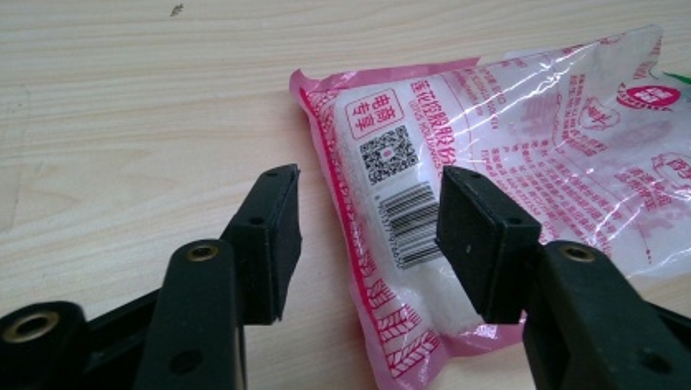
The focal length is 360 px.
Depth estimate for the bag @ (509, 171), please. Tell me briefly. Roughly 15.1 cm.
Could you tell me how far apart the bag @ (509, 171) and the spot at pixel (414, 341) really are? Tell me briefly. ~8.0 cm
What is the distance between the camera and the spot at pixel (414, 341)? Tell me briefly. Roughly 13.3 cm from the viewpoint.
Is the spot at pixel (230, 372) in front of the spot at pixel (262, 86), as seen from the camera? Yep
